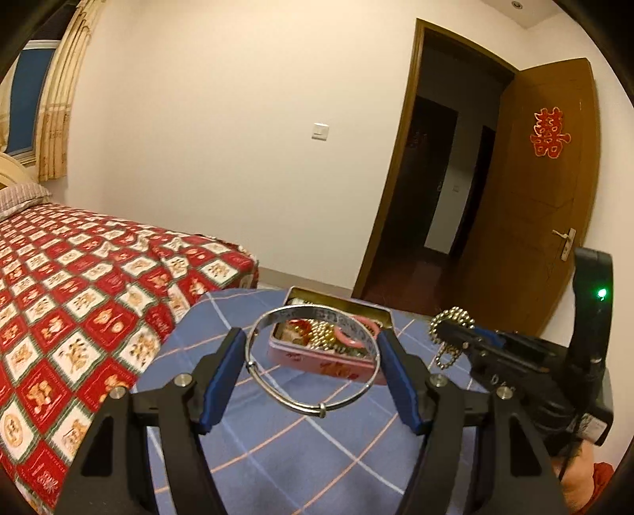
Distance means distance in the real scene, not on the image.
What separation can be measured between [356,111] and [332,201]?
575 mm

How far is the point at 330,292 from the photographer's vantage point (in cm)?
165.9

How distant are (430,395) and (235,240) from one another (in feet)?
5.278

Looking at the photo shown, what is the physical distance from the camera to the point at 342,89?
1108mm

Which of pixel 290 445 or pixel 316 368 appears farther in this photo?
pixel 316 368

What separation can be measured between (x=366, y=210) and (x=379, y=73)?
87.4 cm

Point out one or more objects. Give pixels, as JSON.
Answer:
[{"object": "silver bangle", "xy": [313, 359]}]

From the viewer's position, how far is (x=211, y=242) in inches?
27.62

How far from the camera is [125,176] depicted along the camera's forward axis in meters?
1.412

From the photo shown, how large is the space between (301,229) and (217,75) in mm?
1206

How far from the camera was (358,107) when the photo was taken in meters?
1.148

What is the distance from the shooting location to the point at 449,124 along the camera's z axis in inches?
91.11

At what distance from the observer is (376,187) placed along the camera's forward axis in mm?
1335

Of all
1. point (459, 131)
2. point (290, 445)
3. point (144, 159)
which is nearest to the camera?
point (290, 445)

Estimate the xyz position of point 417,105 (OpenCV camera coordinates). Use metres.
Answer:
(1.335, -2.051, 2.285)

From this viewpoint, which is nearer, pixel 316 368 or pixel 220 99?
pixel 316 368

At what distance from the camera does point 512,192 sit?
1073 millimetres

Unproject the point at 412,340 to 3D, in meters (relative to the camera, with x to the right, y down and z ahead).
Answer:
(0.203, 0.139, 0.437)
